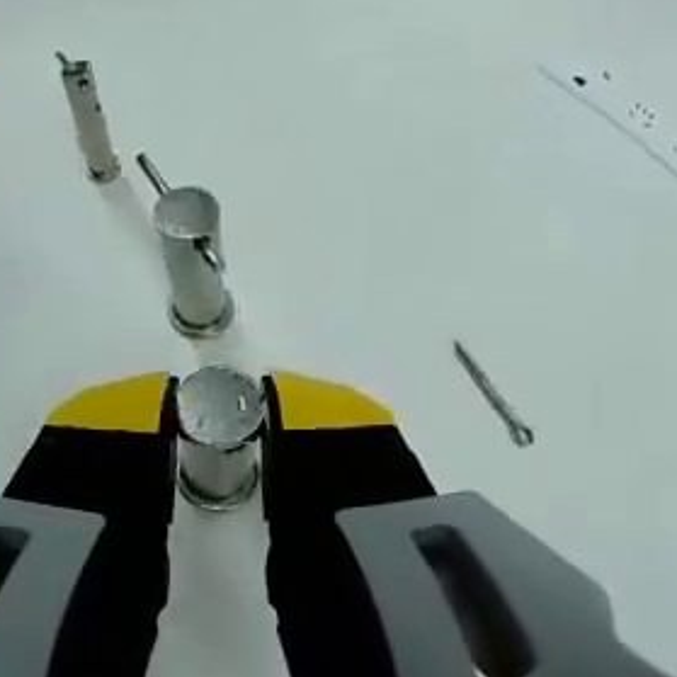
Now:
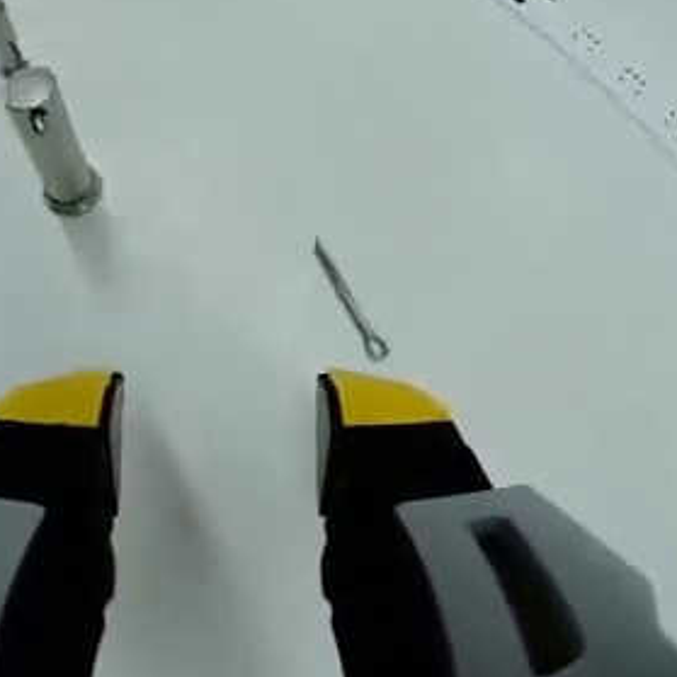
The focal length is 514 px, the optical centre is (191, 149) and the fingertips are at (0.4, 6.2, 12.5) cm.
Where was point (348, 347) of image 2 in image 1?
[490, 435]
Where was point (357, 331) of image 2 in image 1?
[502, 419]
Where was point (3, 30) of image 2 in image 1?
[99, 131]
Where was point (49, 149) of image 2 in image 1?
[198, 275]
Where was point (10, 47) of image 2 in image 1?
[109, 151]
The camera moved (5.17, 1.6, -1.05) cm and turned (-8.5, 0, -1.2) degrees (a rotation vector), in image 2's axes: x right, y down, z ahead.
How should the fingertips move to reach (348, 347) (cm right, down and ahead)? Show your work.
Match in image 1: (490, 435)
Lens distortion: too large to triangulate
Depth ≈ 16.7 cm
Right of the camera ≈ 5.6 cm
Down from the camera ≈ 7.0 cm
From the fingertips = (right, down, depth) - fingertips = (5.6, 7.0, 16.7) - (0.4, 6.2, 12.5) = (5.2, 0.8, 4.2) cm
Would the fingertips close on that exact spot? no
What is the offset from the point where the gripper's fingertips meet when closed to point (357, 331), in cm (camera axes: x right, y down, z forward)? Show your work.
Match in image 1: (502, 419)
Lens distortion: too large to triangulate
Depth ≈ 17.1 cm
Right of the camera ≈ 6.0 cm
Down from the camera ≈ 6.6 cm
From the fingertips = (right, down, depth) - fingertips = (6.0, 6.6, 17.1) - (0.4, 6.2, 12.5) = (5.6, 0.4, 4.6) cm
Would the fingertips close on that exact spot? no
